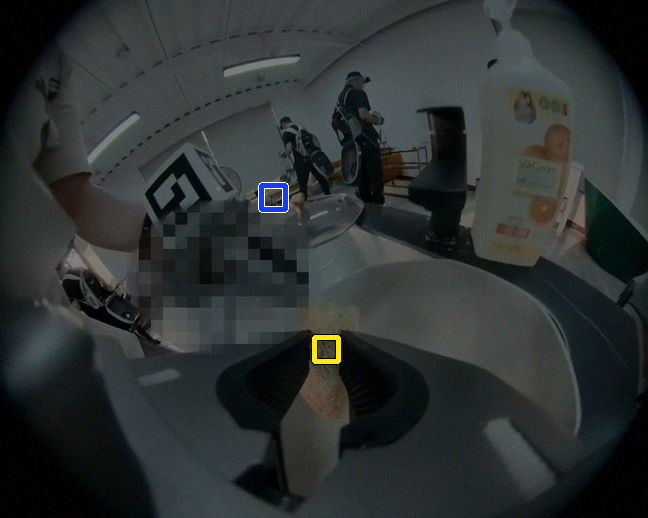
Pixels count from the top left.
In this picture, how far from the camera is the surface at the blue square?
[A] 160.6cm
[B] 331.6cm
[B]

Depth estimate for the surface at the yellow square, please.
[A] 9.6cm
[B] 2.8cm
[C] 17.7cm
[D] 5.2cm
[A]

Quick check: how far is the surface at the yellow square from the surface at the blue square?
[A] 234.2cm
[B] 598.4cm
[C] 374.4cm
[C]

